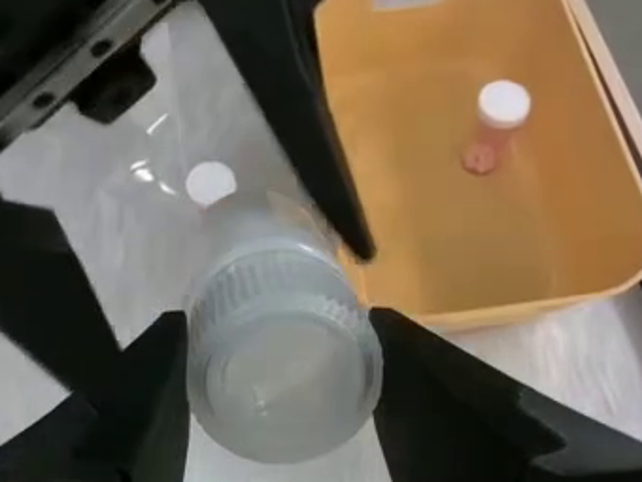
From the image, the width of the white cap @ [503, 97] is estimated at 0.025 m.
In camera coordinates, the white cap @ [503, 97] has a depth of 0.323 m.
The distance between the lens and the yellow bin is 0.356 m.
